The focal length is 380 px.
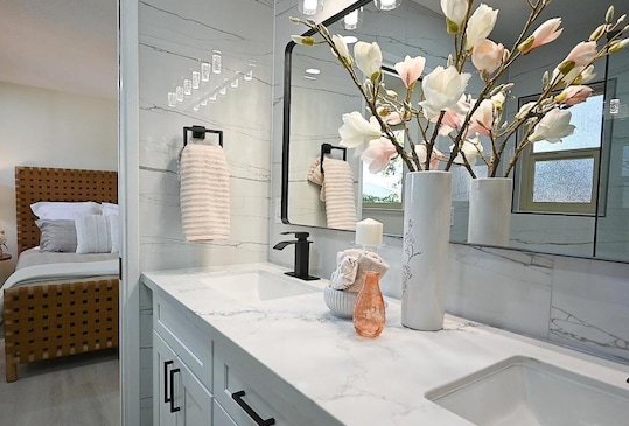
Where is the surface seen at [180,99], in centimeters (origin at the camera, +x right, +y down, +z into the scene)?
(-57, -48, 160)

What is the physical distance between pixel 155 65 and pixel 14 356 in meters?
2.21

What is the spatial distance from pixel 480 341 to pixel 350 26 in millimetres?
1180

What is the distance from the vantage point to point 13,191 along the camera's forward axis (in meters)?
3.95

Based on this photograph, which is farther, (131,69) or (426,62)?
(131,69)

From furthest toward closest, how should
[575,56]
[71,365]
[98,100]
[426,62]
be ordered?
[98,100], [71,365], [426,62], [575,56]

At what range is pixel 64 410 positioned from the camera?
211cm

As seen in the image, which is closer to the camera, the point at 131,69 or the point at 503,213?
the point at 503,213

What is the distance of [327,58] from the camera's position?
1.62 meters

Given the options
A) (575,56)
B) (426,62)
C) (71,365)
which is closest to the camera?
(575,56)

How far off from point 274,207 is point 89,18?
1937mm

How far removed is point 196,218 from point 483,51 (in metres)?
1.14

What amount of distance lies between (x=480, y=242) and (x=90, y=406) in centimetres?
238

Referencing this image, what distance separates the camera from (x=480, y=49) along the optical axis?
79 cm

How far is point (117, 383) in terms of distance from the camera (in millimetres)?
2461

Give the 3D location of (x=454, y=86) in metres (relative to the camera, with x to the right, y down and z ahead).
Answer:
(0.26, -0.24, 0.74)

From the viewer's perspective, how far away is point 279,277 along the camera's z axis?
4.95 ft

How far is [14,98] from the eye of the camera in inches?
155

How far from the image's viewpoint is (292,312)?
100 centimetres

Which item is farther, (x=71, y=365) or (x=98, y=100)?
(x=98, y=100)

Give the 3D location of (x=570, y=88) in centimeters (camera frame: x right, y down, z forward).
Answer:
(53, -26, 82)

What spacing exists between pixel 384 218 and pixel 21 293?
98.8 inches

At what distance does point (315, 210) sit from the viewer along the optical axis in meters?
1.62
